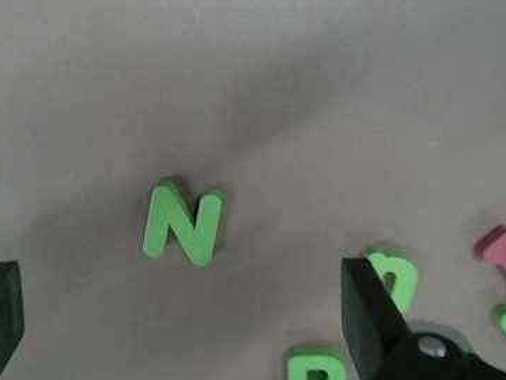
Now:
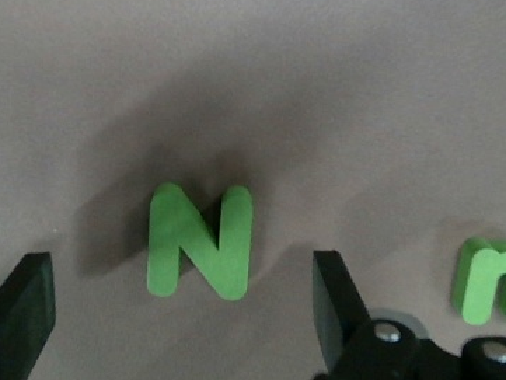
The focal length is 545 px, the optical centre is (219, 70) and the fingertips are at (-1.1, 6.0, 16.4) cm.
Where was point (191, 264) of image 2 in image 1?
[174, 237]
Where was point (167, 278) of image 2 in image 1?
[157, 244]
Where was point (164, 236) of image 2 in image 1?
[159, 215]
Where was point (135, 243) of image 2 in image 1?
[137, 218]
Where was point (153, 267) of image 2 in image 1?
[148, 235]
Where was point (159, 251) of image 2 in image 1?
[153, 225]
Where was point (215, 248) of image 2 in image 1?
[192, 228]
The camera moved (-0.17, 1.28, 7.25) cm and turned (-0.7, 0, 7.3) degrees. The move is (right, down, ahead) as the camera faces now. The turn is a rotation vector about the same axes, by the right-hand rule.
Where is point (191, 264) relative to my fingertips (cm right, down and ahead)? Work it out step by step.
Match in image 1: (174, 237)
Lens distortion: small
Corrected for the turn = (174, 237) rotated by (0.7, 0, -7.3) degrees = (195, 234)
Parallax in y = 234 - 264 = -30 px
Pixels from centre = 234 - 70 = 164 px
Depth = (focal length * move down - pixels from centre * move ahead) / parallax = (545 * 1.28 - 164 * 7.25) / (-30) = (697.6 - 1189) / (-30) = -491.4 / (-30) = 16.4 cm
Right of the camera = (x - centre x) * depth / focal length = (191 - 219) * 16.4 / 545 = -0.8 cm
Down from the camera = (y - centre y) * depth / focal length = (264 - 70) * 16.4 / 545 = 5.8 cm
From the fingertips = (right, down, depth) - fingertips = (-0.8, 5.8, 16.4) - (-1.1, 6.0, 16.4) = (0.3, -0.2, 0.0) cm
Between the fingers? yes
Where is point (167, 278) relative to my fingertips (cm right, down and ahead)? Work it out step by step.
Match in image 1: (157, 244)
Lens distortion: small
Corrected for the turn = (157, 244) rotated by (0.7, 0, -7.3) degrees = (179, 243)
Parallax in y = 243 - 278 = -35 px
Pixels from centre = 243 - 70 = 173 px
Depth = (focal length * move down - pixels from centre * move ahead) / parallax = (545 * 1.28 - 173 * 7.25) / (-35) = (697.6 - 1254.25) / (-35) = -556.65 / (-35) = 15.9 cm
Right of the camera = (x - centre x) * depth / focal length = (167 - 219) * 15.9 / 545 = -1.5 cm
Down from the camera = (y - centre y) * depth / focal length = (278 - 70) * 15.9 / 545 = 6.1 cm
From the fingertips = (right, down, depth) - fingertips = (-1.5, 6.1, 15.9) - (-1.1, 6.0, 16.4) = (-0.4, 0.1, -0.5) cm
Between the fingers? yes
